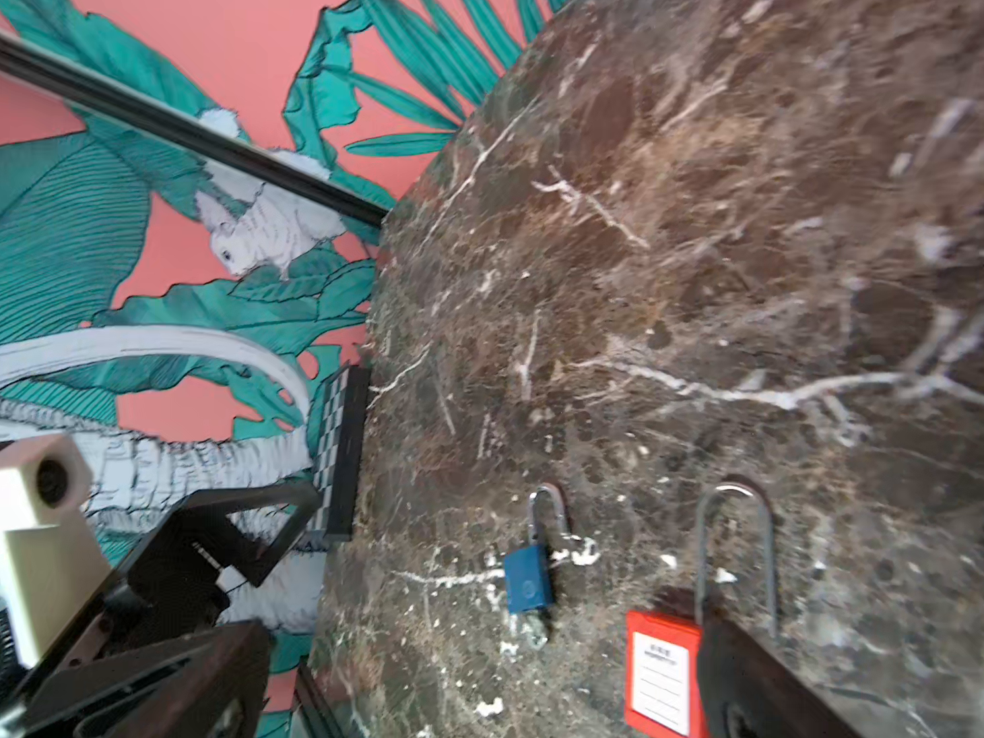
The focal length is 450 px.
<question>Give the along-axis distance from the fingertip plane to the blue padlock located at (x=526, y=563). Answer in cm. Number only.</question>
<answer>15.4</answer>
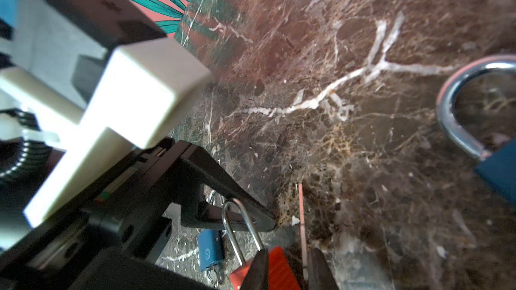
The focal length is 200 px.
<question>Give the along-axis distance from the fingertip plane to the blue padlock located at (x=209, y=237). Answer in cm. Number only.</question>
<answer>8.7</answer>
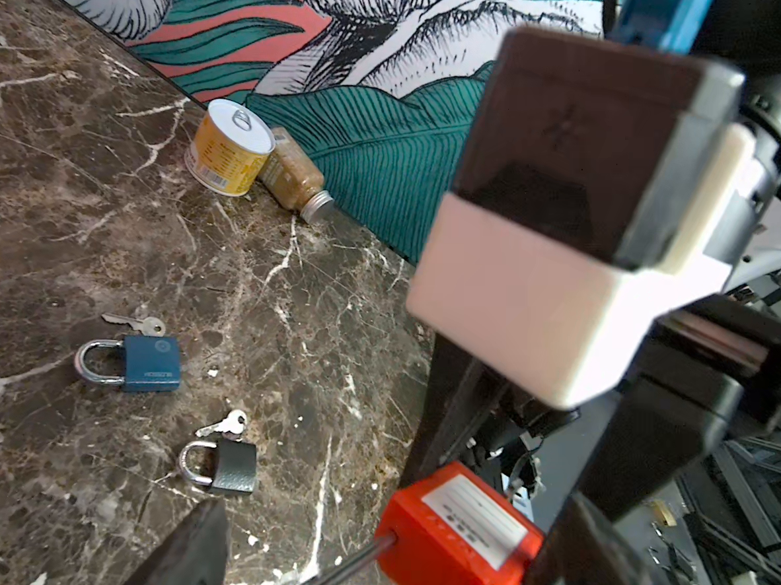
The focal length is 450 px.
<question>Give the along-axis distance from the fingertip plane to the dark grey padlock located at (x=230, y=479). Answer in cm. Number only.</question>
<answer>14.3</answer>
